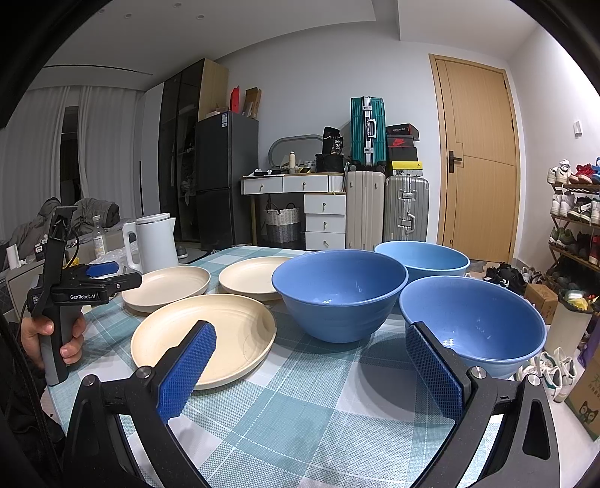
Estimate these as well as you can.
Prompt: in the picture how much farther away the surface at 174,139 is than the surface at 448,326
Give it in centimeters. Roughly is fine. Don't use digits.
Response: two hundred twelve centimetres

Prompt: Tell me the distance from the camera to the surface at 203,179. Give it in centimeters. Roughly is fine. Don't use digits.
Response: two hundred thirty-seven centimetres

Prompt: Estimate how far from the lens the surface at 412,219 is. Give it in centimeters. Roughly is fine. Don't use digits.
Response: one hundred eighty centimetres

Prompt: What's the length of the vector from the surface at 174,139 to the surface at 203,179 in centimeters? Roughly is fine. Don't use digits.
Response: ninety centimetres

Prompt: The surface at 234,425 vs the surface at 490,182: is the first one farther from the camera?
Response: no

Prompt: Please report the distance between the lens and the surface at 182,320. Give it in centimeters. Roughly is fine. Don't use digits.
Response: thirty-three centimetres

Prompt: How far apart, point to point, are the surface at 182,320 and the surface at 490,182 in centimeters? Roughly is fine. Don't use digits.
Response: two hundred ninety centimetres

